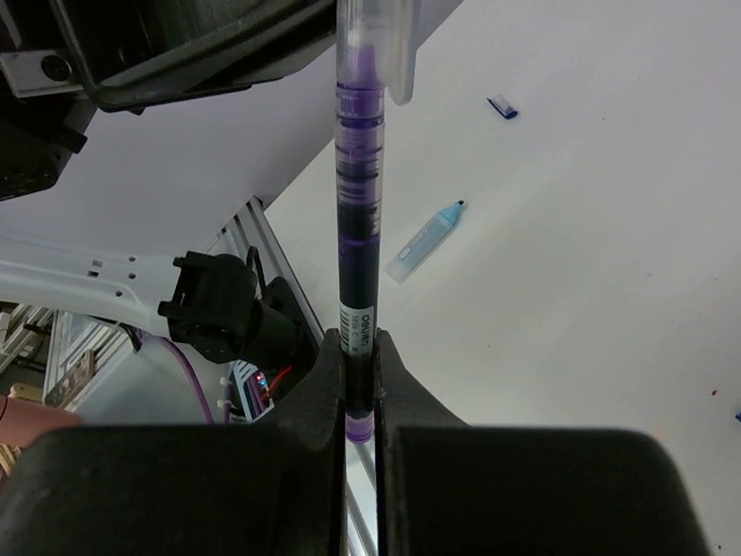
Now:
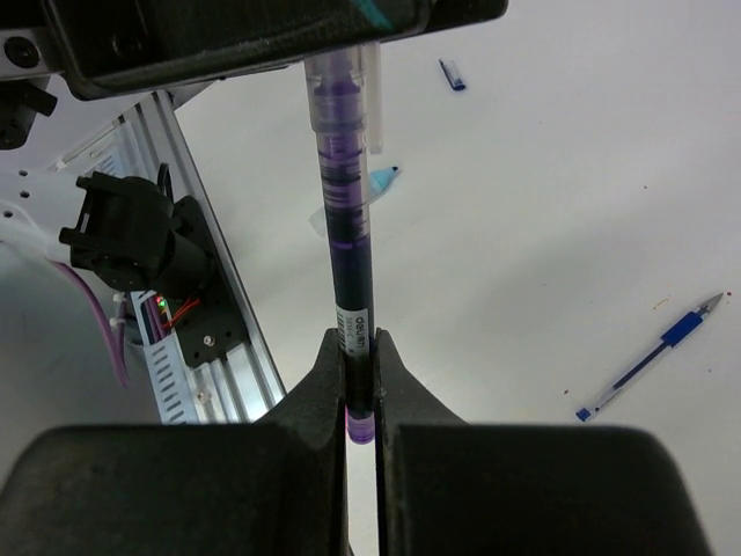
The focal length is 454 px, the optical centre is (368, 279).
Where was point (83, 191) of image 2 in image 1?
[179, 269]
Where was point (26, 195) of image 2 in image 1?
[132, 276]
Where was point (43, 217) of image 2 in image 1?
[146, 295]
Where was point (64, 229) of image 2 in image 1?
[162, 303]
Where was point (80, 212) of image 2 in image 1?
[176, 288]
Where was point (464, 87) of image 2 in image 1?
[516, 113]
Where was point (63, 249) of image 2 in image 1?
[161, 322]
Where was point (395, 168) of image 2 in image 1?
[461, 202]
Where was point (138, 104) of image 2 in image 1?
[236, 216]
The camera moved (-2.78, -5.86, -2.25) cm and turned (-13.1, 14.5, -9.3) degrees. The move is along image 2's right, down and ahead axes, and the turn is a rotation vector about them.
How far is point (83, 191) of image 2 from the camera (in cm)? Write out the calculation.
In image 1: (179, 269)
Lens distortion: small
Corrected for the turn = (179, 269) rotated by (13.1, -14.5, 9.3) degrees = (27, 104)
Parallax in y = 104 - 191 = -87 px
Pixels from centre = 104 - 279 = -175 px
Depth = (focal length × move down - pixels from centre × move ahead) / parallax = (454 × (-5.86) - (-175) × (-2.25)) / (-87) = (-2660.44 - 393.75) / (-87) = -3054.19 / (-87) = 35.1 cm
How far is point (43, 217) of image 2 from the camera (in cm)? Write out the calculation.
In image 1: (146, 295)
Lens distortion: small
Corrected for the turn = (146, 295) rotated by (13.1, -14.5, 9.3) degrees = (-21, 128)
Parallax in y = 128 - 217 = -89 px
Pixels from centre = 128 - 279 = -151 px
Depth = (focal length × move down - pixels from centre × move ahead) / parallax = (454 × (-5.86) - (-151) × (-2.25)) / (-89) = (-2660.44 - 339.75) / (-89) = -3000.19 / (-89) = 33.7 cm
